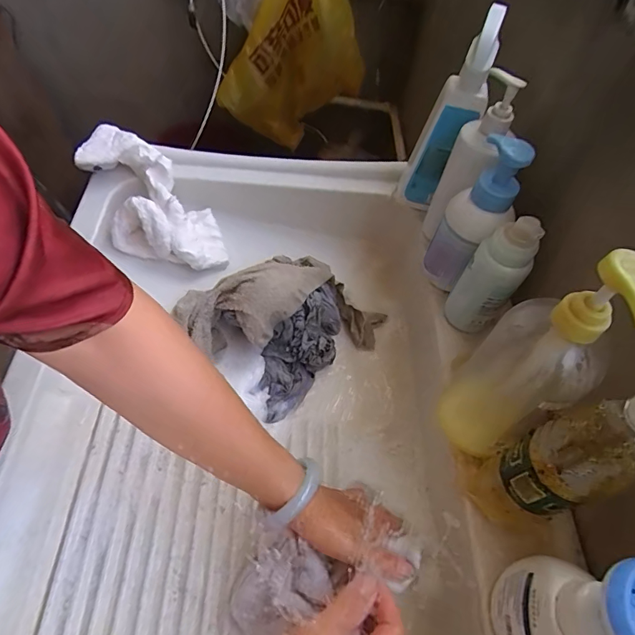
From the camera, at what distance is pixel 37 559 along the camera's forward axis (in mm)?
413

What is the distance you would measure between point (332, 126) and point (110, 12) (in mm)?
689

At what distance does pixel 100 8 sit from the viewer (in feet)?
3.90

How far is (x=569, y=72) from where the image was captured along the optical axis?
0.45 m

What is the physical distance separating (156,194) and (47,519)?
410 mm

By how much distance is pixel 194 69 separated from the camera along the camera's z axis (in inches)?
50.66

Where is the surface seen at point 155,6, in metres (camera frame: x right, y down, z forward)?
(-0.438, -0.838, 1.184)

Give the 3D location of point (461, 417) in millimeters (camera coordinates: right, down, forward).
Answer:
(151, 104, 458)

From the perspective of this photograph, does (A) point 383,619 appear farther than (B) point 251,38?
No

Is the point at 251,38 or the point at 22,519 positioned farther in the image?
the point at 251,38

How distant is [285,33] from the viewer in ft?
3.78

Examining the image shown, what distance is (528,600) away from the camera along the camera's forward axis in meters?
0.35

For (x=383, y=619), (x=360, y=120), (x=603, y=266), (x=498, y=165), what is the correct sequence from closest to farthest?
(x=603, y=266) < (x=383, y=619) < (x=498, y=165) < (x=360, y=120)

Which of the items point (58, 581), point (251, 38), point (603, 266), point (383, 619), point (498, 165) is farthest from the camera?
point (251, 38)

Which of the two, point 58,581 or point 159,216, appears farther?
point 159,216

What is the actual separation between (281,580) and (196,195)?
56.2 cm

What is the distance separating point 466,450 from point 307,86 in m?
1.13

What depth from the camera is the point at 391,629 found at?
32.0 centimetres

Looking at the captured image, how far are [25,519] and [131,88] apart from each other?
1313 mm

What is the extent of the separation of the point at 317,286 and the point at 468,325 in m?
0.20

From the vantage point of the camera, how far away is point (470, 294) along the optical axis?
52.0 cm

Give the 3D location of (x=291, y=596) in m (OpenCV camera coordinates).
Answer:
(-0.022, 0.242, 0.381)

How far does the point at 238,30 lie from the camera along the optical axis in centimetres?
111.4
